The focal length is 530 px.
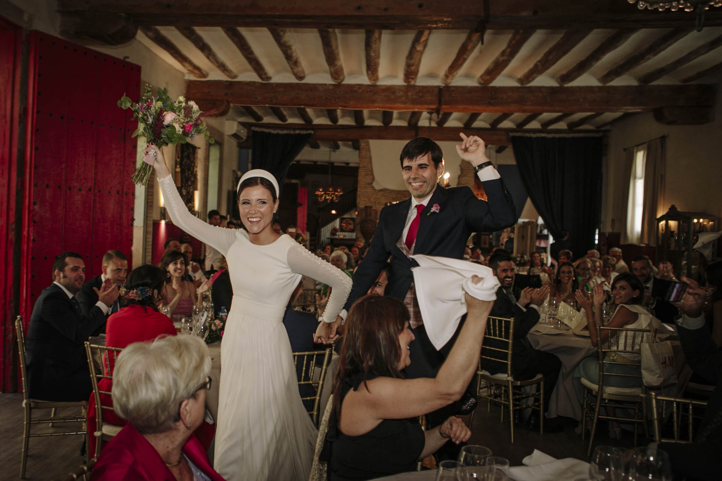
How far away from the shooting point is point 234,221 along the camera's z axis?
12211 millimetres

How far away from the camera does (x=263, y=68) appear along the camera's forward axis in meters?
8.47

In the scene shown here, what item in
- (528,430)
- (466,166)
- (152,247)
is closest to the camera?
(528,430)

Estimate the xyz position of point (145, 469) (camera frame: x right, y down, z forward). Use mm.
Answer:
(-513, 546, 1256)

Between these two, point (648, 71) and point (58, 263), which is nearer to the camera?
point (58, 263)

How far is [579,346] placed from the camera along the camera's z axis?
4.33m

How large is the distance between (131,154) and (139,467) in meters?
5.10

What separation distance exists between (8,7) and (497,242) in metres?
13.2

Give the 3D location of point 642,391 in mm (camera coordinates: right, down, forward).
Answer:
(2032, 1092, 3811)

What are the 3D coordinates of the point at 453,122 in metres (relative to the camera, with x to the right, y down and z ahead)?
(2.20, -2.81, 12.58)

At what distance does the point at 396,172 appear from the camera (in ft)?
46.3

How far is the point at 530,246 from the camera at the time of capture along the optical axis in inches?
597

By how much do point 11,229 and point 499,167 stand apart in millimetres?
12480

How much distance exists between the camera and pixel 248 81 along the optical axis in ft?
30.3

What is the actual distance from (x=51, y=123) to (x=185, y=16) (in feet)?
6.07

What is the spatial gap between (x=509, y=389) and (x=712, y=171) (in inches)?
262

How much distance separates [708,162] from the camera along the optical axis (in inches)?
343

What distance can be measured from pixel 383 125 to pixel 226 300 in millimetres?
9693

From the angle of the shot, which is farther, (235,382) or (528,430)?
(528,430)

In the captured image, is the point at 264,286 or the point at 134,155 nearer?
the point at 264,286

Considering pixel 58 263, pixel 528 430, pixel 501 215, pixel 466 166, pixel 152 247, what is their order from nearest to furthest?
pixel 501 215 < pixel 58 263 < pixel 528 430 < pixel 152 247 < pixel 466 166

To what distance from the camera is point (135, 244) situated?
7547 mm

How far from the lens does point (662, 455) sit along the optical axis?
4.05 ft
